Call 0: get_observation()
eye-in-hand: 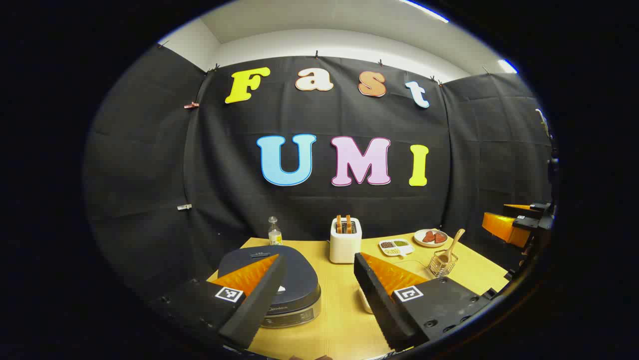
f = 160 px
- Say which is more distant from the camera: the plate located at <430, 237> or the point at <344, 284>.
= plate located at <430, 237>
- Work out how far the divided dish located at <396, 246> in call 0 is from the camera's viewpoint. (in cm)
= 66.5
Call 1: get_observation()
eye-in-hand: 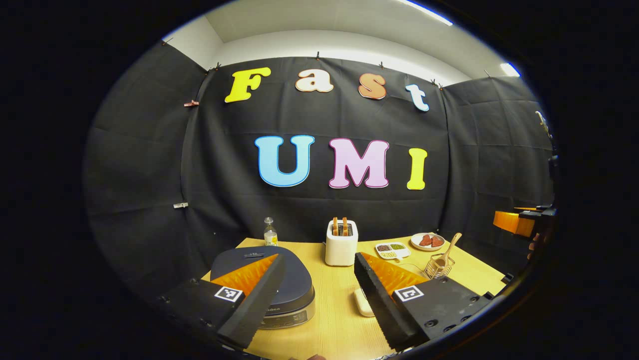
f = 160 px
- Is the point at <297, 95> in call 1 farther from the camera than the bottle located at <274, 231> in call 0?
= Yes
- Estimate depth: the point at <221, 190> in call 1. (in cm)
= 78.9
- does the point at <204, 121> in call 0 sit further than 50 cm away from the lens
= Yes
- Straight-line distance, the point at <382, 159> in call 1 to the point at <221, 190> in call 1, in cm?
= 94.5
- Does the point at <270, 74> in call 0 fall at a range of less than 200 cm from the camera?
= Yes
